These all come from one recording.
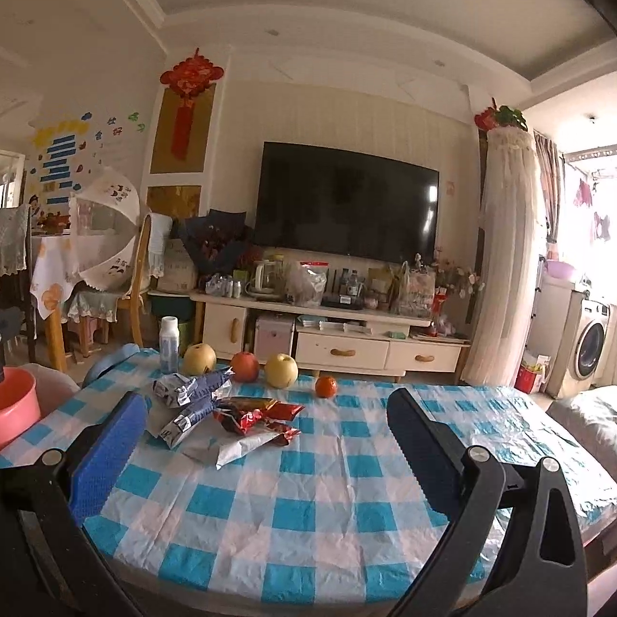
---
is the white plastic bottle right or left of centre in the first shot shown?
left
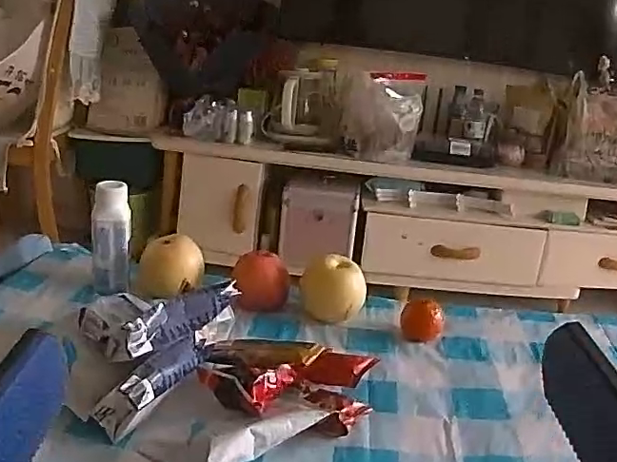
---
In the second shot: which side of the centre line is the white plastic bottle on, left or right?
left
